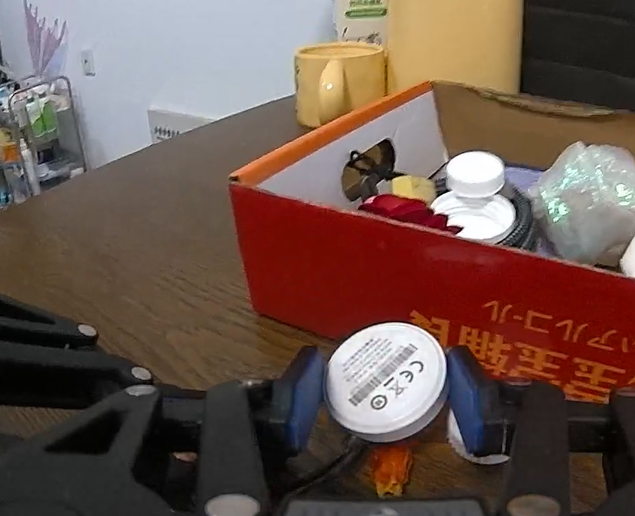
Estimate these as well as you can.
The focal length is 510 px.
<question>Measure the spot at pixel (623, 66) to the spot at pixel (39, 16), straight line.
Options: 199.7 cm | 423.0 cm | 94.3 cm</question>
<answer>199.7 cm</answer>
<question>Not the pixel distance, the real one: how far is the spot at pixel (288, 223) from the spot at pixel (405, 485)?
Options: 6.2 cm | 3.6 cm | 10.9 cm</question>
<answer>10.9 cm</answer>
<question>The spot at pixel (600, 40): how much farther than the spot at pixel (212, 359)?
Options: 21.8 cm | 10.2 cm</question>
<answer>21.8 cm</answer>
